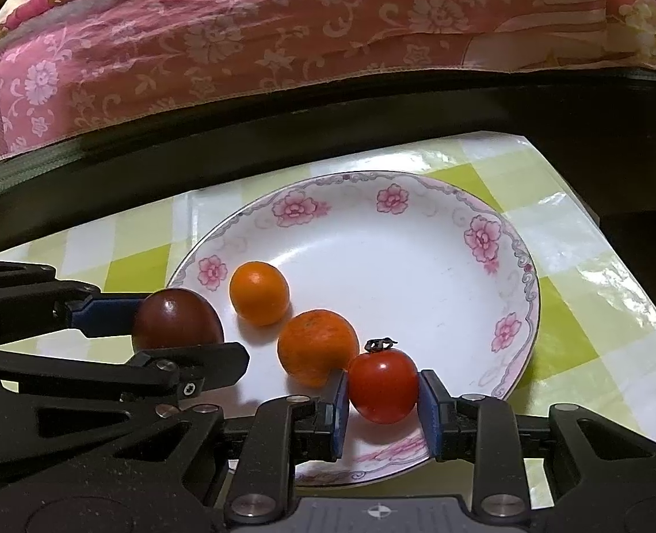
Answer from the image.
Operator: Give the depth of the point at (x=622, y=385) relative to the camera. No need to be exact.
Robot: Estimated at 6 in.
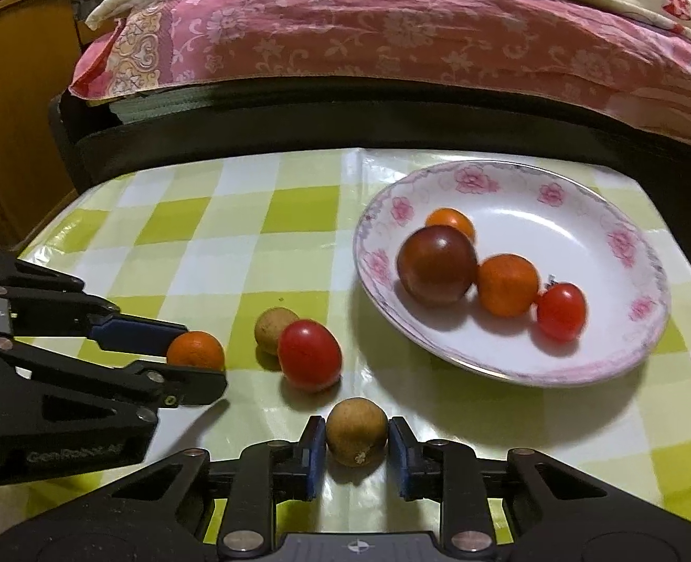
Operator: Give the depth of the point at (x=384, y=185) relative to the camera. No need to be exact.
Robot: Estimated at 12 in.
